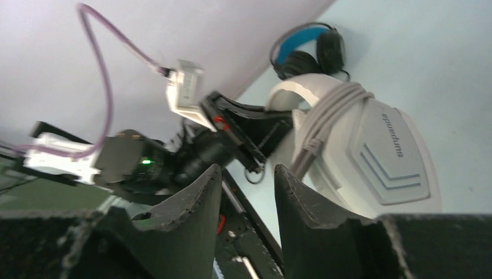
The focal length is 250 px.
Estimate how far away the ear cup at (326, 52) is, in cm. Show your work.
Real size ~ 6.1 cm
Opposite edges: (316, 52), (344, 52)
Size in the image = 344 - 316 = 28 px
Depth = focal length * real size / size in the image = 250 * 6.1 / 28 = 54.5 cm
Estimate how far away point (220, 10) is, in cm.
65.4
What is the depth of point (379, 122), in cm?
19.5
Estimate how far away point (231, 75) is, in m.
0.798
